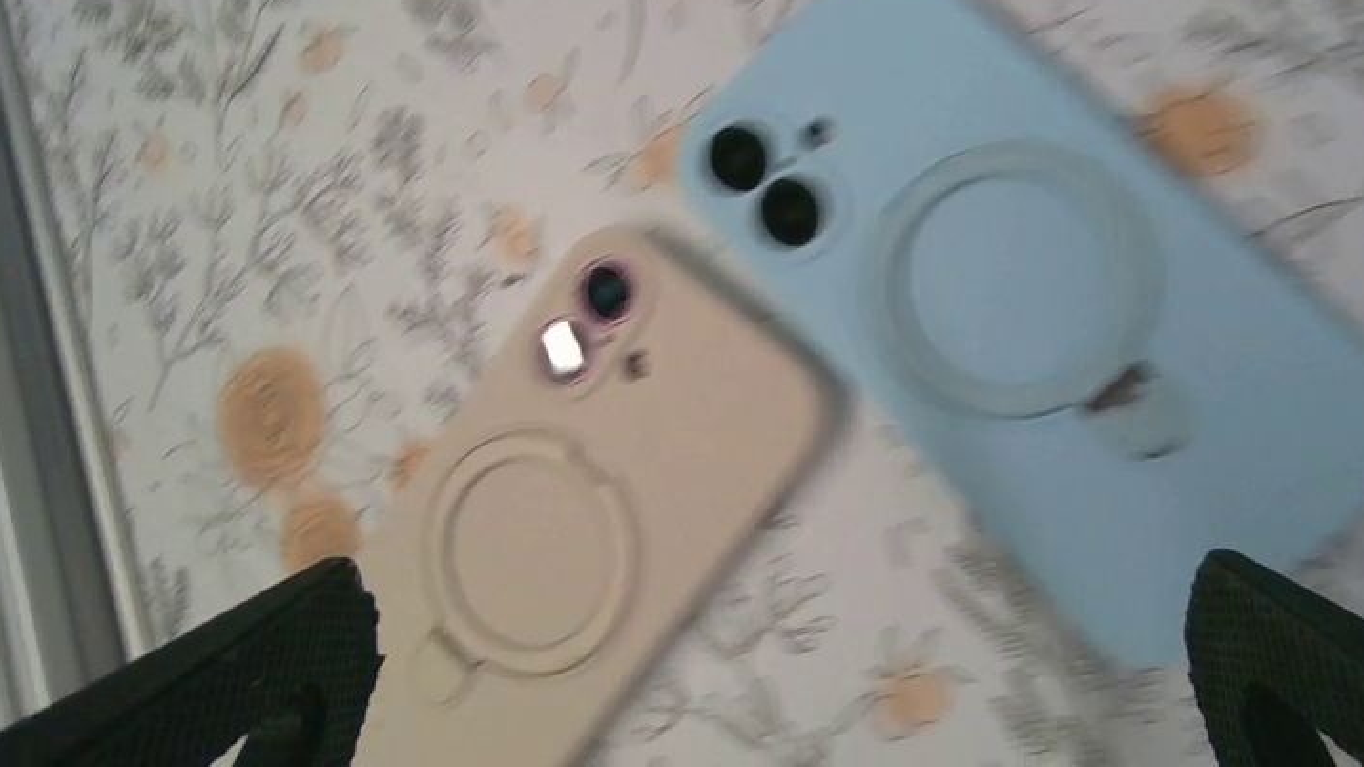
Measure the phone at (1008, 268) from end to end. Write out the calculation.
True size ≈ 15.0 cm
Endpoints: (775, 36), (1300, 560)
Size in pixels = √((1300 - 775)² + (560 - 36)²) = 742 px
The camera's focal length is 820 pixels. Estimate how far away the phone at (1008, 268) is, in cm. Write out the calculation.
Distance = focal length · true size / size in pixels = 820 · 15.0 / 742 = 16.6 cm
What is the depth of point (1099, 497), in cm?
16.0
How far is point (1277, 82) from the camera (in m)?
0.17
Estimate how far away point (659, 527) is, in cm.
19.4
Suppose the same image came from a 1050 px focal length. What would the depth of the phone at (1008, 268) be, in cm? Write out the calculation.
Distance = focal length · true size / size in pixels = 1050 · 15.0 / 742 = 21.2 cm
